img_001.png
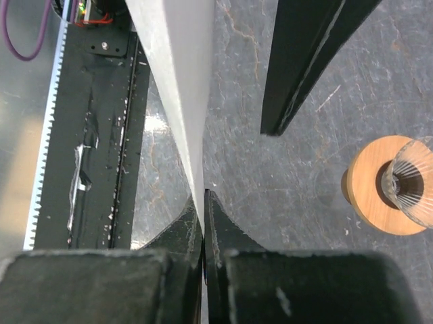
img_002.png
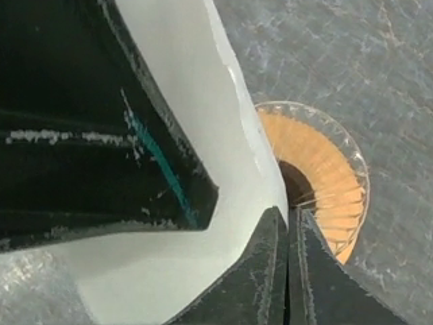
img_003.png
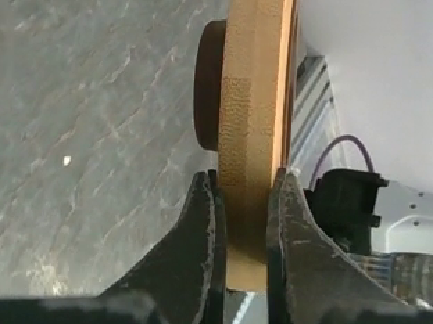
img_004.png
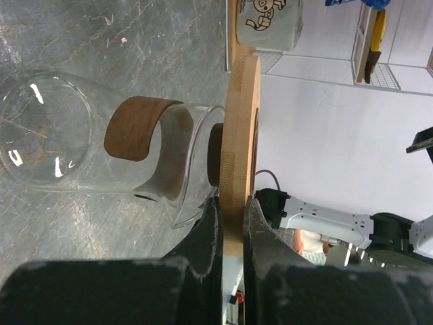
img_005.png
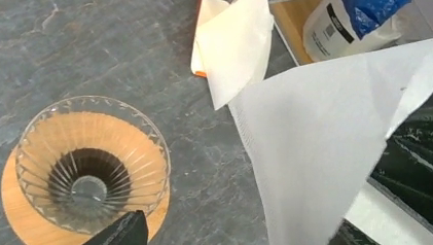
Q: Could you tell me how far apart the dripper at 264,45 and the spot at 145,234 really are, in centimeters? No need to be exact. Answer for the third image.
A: About 42 centimeters apart.
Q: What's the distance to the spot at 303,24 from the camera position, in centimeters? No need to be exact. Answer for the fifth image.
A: Estimated at 67 centimeters.
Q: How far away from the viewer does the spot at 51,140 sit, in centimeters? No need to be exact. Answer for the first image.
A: Somewhere near 46 centimeters.
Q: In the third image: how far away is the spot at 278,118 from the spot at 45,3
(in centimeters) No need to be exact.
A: ~32 centimeters
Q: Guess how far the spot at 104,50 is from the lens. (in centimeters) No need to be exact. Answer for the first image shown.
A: 48 centimeters from the camera.
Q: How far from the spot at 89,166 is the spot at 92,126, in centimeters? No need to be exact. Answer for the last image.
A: Straight line: 3 centimeters.
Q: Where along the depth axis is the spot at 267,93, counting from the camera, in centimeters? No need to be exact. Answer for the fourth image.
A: About 85 centimeters.
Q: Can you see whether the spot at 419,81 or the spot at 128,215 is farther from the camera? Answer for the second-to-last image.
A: That's the spot at 419,81.
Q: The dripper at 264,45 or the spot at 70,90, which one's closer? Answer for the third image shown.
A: The dripper at 264,45 sits closer.
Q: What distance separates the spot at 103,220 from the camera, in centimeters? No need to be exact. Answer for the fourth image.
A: Depth: 31 centimeters.
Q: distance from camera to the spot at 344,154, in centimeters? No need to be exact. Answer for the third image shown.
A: The spot at 344,154 sits about 100 centimeters away.
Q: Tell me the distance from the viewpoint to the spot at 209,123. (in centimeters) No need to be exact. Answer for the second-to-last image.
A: About 19 centimeters from the camera.
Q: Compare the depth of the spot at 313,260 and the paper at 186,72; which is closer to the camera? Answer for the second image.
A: It's the spot at 313,260.
